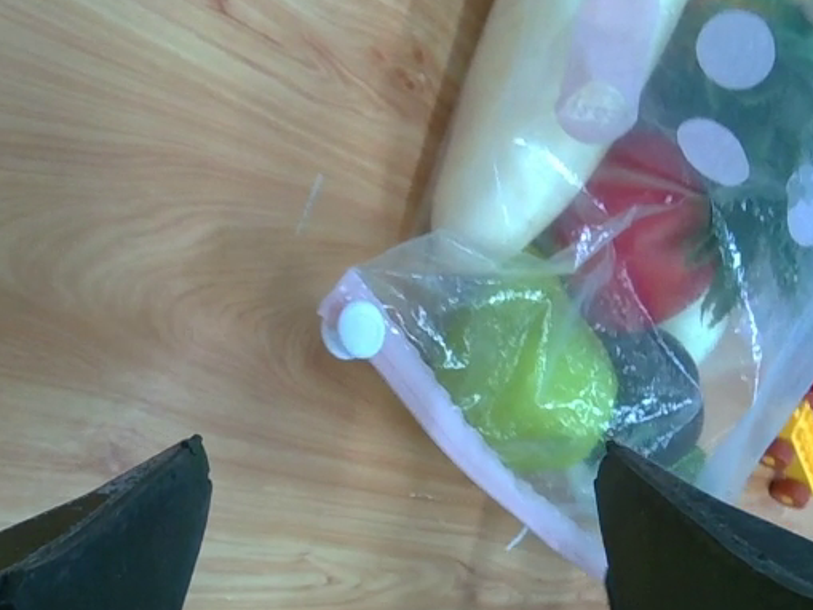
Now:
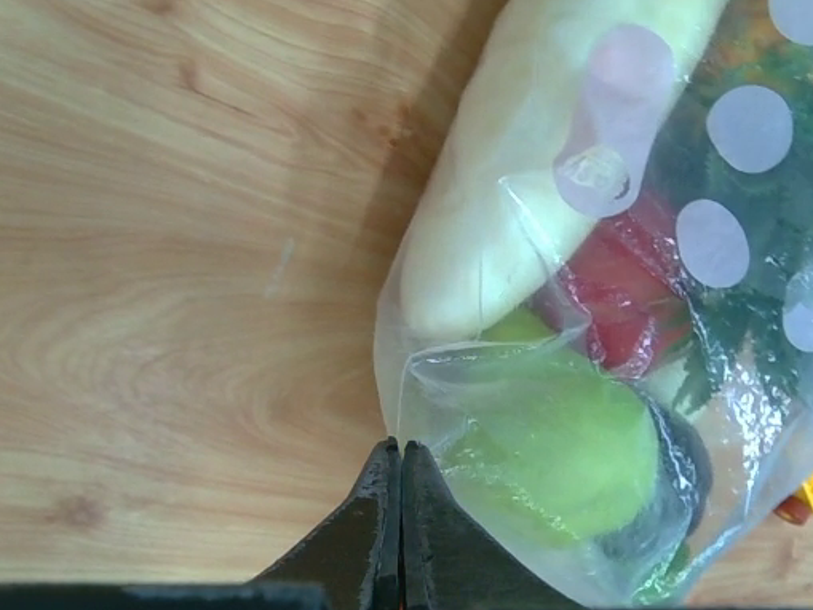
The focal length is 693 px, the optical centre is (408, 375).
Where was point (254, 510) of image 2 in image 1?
[292, 469]
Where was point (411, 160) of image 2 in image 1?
[427, 105]
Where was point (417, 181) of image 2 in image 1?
[434, 127]
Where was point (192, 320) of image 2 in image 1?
[227, 252]
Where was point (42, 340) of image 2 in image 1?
[77, 262]
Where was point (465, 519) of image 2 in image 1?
on the gripper
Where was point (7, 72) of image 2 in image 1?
out of view
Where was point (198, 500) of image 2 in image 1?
[236, 454]
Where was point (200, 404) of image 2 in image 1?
[236, 346]
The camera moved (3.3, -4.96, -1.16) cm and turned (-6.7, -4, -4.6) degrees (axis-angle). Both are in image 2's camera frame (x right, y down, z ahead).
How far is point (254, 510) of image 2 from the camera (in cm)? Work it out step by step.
Same point in image 1: (292, 469)
Lens distortion: small
Without the rotation = (292, 469) rotated by (6.7, 4, 4.6) degrees = (338, 379)
Shift in y = 379 − 510 = -131 px
Pixels from centre = 379 − 375 = 4 px
Depth = (focal length × move down − pixels from centre × move ahead) / shift = (693 × (-4.96) − 4 × (-1.16)) / (-131) = (-3437.28 − (-4.64)) / (-131) = -3432.64 / (-131) = 26.2 cm
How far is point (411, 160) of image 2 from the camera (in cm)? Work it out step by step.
Same point in image 1: (427, 105)
Lens distortion: small
Without the rotation = (427, 105) rotated by (6.7, 4, 4.6) degrees = (504, 10)
Shift in y = 10 − 160 = -150 px
Pixels from centre = 10 − 375 = -365 px
Depth = (focal length × move down − pixels from centre × move ahead) / shift = (693 × (-4.96) − (-365) × (-1.16)) / (-150) = (-3437.28 − 423.4) / (-150) = -3860.68 / (-150) = 25.7 cm
